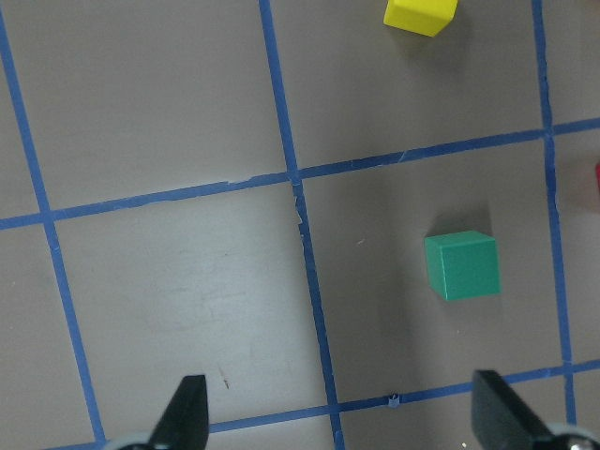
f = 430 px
The distance from the camera to the spot at [399, 229] is 16.3 inches.
The camera sees the spot at [224, 95] at a depth of 15.6 inches.
The camera is separated from the spot at [398, 122] by 15.8 inches.
From the viewpoint of this photo, the spot at [443, 46] is 15.5 inches away.
